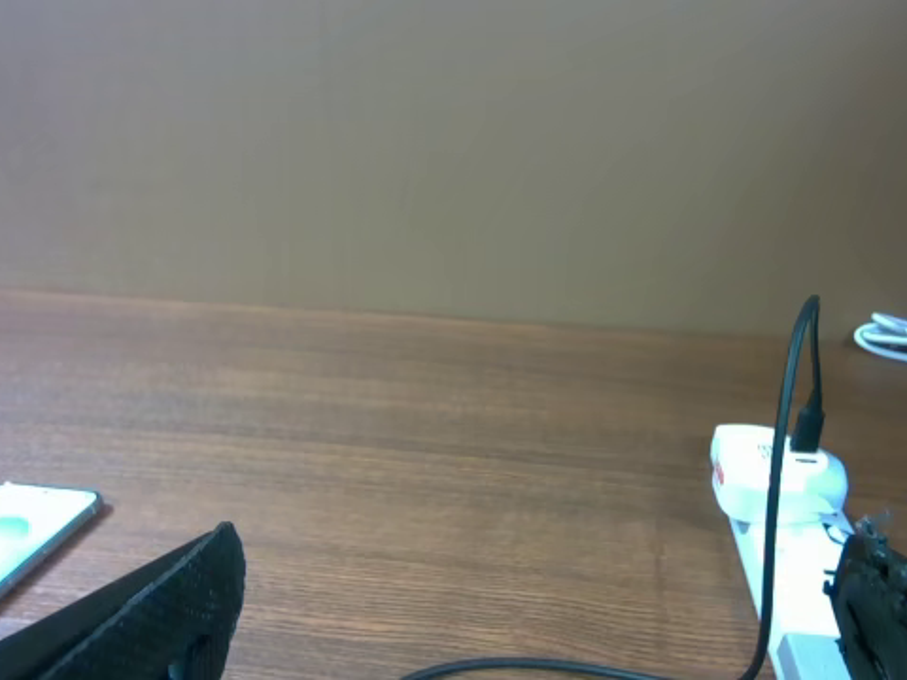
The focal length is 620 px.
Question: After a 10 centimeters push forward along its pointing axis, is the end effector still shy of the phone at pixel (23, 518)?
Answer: yes

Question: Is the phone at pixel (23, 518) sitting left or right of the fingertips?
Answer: left

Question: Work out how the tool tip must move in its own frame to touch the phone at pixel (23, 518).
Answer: left 29.3 centimeters, down 16.4 centimeters, forward 19.6 centimeters

